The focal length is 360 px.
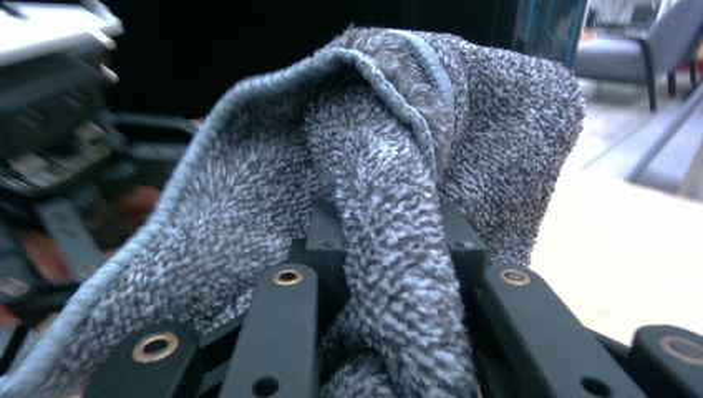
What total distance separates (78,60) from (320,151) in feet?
0.393

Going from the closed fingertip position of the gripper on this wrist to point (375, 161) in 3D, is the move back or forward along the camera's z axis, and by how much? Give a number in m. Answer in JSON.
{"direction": "back", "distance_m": 0.028}

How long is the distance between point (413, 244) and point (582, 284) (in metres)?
0.306

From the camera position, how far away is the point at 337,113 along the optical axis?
0.095m

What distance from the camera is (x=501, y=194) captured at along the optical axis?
11.4 cm

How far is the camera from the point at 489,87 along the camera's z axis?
0.387ft

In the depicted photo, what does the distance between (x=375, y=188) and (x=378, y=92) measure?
26mm

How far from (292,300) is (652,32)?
10.638 feet

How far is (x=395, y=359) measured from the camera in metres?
0.065

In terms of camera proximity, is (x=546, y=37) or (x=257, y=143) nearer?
(x=257, y=143)

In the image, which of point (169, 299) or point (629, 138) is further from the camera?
point (629, 138)

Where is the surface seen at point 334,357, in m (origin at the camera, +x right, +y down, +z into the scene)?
(-0.003, 0.033, 0.075)

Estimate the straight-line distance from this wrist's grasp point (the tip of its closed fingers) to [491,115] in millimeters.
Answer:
51

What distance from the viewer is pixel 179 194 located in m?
0.101

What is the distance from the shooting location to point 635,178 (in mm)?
1533

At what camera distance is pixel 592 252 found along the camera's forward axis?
0.341m

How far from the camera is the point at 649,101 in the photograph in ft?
8.656

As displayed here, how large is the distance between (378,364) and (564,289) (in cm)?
29.7

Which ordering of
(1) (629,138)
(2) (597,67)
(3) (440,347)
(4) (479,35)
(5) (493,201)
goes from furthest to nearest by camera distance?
1. (2) (597,67)
2. (1) (629,138)
3. (4) (479,35)
4. (5) (493,201)
5. (3) (440,347)

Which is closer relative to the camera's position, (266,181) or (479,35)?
(266,181)

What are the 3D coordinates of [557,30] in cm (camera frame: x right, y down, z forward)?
(88.6, -71.8, 152.7)

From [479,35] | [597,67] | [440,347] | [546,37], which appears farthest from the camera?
[597,67]

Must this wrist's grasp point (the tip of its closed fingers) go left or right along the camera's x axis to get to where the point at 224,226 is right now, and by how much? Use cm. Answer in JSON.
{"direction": "left", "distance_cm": 4.3}

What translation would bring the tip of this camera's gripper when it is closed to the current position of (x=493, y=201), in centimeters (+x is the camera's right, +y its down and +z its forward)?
(3.6, -0.6, 0.0)

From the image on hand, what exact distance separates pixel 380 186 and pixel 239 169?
0.047 m

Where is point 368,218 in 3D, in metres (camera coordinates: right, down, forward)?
(0.004, 0.004, 0.078)

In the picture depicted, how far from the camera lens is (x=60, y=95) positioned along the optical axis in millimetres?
140
